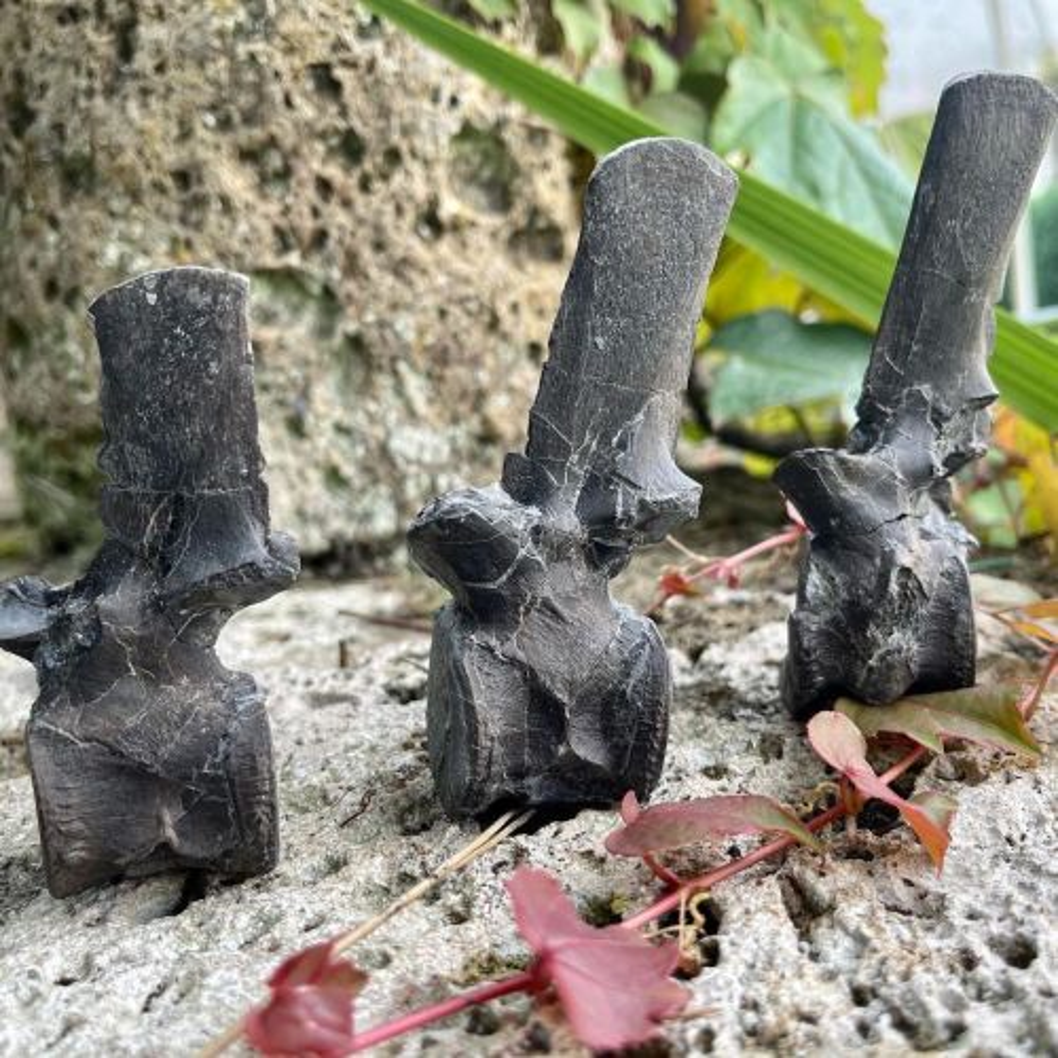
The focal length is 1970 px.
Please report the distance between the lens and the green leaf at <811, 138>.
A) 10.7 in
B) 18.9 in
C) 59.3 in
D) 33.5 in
B
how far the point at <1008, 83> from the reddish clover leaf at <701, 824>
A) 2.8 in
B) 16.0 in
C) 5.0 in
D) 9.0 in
C
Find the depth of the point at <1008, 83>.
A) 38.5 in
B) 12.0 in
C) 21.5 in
B
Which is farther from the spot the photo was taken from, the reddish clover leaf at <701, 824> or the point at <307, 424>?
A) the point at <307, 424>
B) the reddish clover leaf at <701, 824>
A
